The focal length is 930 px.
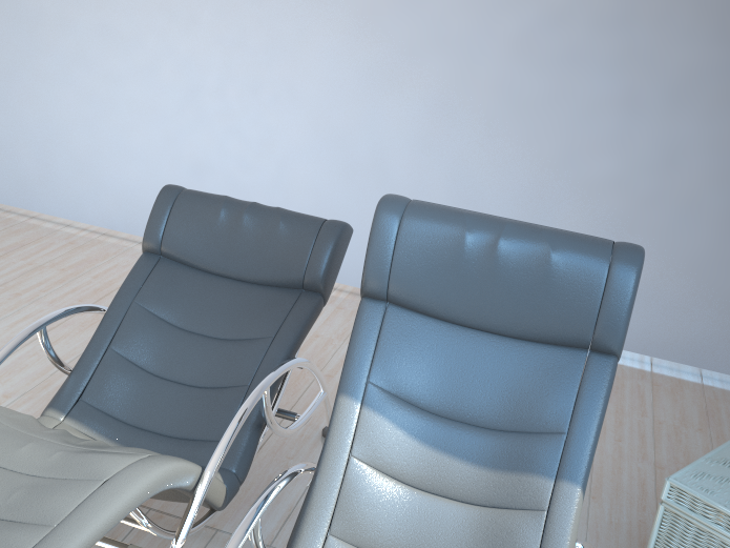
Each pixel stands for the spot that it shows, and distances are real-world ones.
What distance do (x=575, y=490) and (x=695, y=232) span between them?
2.70 m

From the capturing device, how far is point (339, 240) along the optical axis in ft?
10.9

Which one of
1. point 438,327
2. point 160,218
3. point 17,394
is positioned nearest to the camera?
point 438,327

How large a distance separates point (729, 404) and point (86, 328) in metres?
3.13

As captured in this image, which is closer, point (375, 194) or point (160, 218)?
point (160, 218)

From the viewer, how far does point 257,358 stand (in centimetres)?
309

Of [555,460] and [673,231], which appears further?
[673,231]

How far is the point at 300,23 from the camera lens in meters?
4.91

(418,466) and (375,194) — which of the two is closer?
(418,466)

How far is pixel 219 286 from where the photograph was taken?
10.9 feet

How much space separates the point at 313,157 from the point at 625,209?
5.50 ft

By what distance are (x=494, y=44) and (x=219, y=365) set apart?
7.96 ft

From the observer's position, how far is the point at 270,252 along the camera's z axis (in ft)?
10.9

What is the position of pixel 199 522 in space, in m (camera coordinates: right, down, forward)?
(-0.47, 0.70, 2.66)

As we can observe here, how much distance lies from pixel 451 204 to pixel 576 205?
0.65m

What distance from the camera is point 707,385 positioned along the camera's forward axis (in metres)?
4.82

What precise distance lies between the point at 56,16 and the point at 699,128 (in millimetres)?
3581

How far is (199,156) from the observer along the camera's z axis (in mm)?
5310

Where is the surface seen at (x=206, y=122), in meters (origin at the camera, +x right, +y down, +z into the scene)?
(-0.90, -0.86, 5.23)

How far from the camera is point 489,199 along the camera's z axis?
16.2ft

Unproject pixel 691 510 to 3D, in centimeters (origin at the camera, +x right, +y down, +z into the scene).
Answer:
(98, 70, 287)

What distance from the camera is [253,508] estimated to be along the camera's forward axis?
7.11ft

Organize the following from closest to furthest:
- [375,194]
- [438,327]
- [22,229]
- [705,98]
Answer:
1. [438,327]
2. [705,98]
3. [375,194]
4. [22,229]
